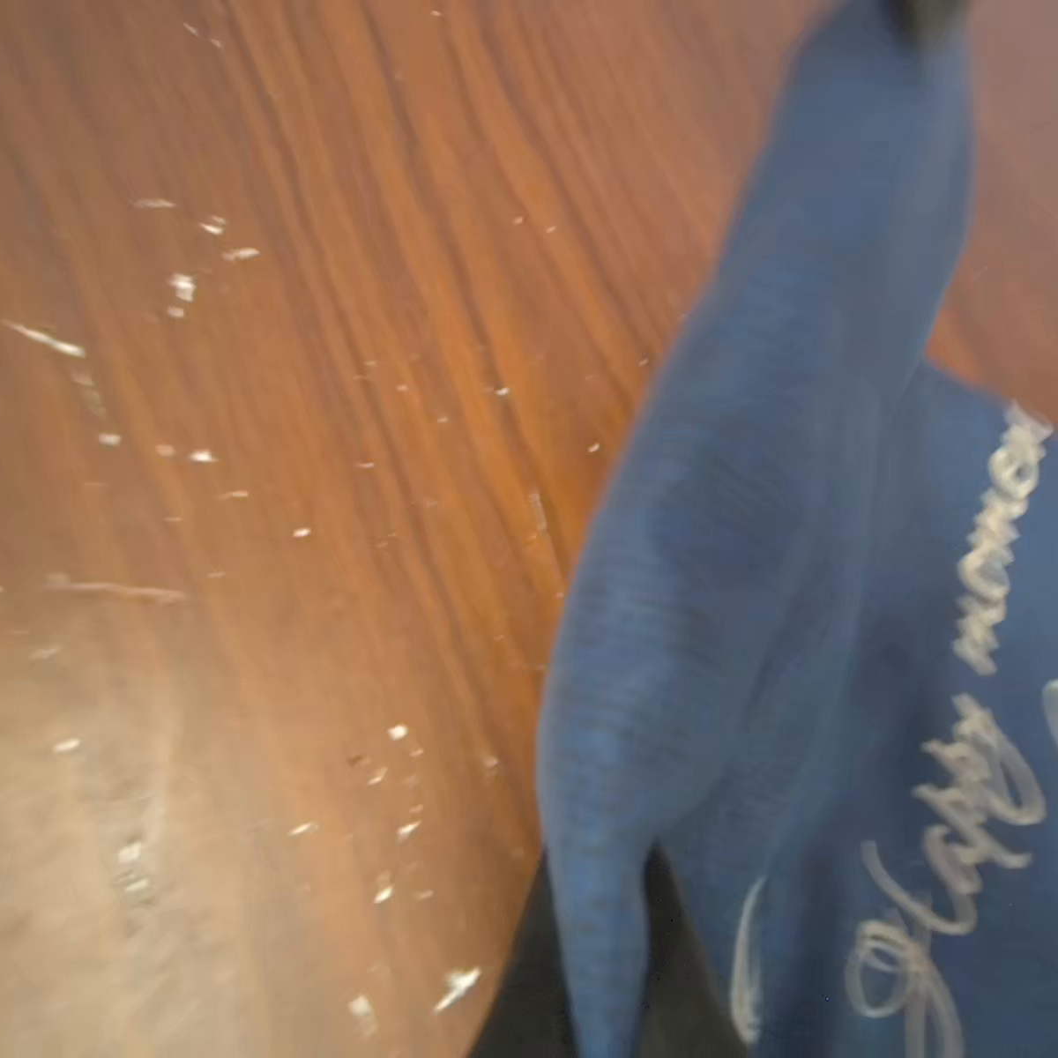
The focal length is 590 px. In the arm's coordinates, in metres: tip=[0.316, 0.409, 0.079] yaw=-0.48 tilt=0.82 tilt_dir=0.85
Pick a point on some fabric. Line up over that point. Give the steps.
Fabric: pixel (894, 619)
Where the gripper would land: (561, 867)
Offset right in the picture ≈ 0.116 m
Offset up in the picture ≈ 0.052 m
Picture right, in the arm's axes = (cos(yaw), sin(yaw)) = (cos(-0.48), sin(-0.48)) = (0.887, -0.462)
Picture up, in the arm's axes = (-sin(yaw), cos(yaw)) = (0.462, 0.887)
Move = offset right * picture right + offset up * picture up = 0.116 * (0.887, -0.462) + 0.052 * (0.462, 0.887) = (0.127, -0.007) m
Goal = tip + move = (0.316, 0.409) + (0.127, -0.007) = (0.443, 0.402) m
Distance to move = sqrt(0.127^2 + (-0.007)^2) = 0.127 m
Lined up already (within 0.02 m)? 0.127 >= 0.02, so no
